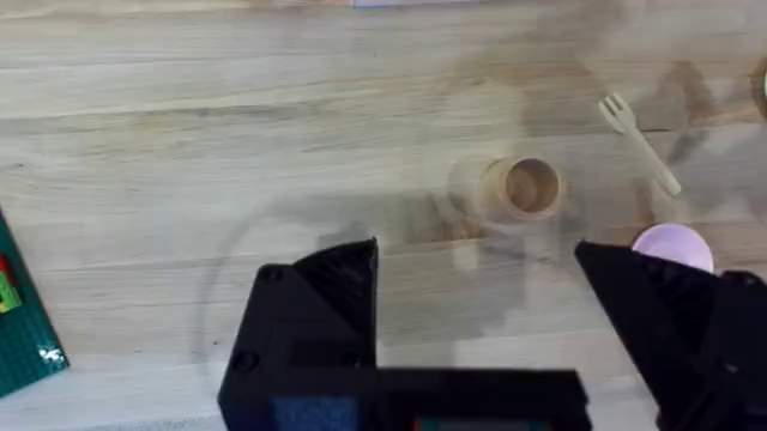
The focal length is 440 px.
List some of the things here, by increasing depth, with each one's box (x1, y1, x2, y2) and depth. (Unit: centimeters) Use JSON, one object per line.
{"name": "wooden cup", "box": [475, 157, 564, 220], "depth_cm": 39.5}
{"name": "pink bowl", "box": [632, 224, 714, 273], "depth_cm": 40.3}
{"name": "beige plastic fork", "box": [599, 93, 682, 196], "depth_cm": 41.6}

